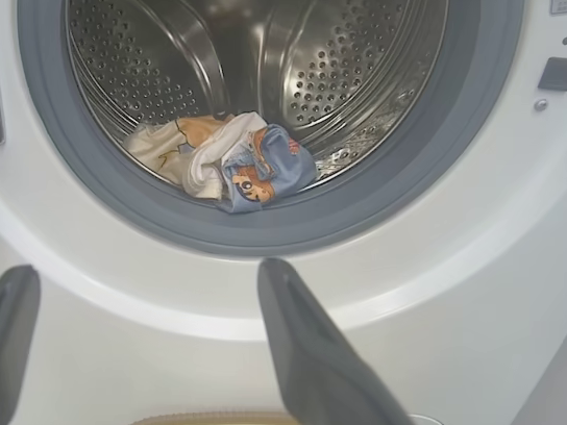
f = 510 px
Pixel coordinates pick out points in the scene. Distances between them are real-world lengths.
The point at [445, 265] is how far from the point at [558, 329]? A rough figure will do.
Estimated: 12 cm.
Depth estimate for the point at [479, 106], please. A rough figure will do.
The point at [479, 106] sits about 39 cm away.
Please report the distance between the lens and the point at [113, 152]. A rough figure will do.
It's roughly 40 cm from the lens.
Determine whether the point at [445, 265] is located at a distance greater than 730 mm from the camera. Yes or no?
No.
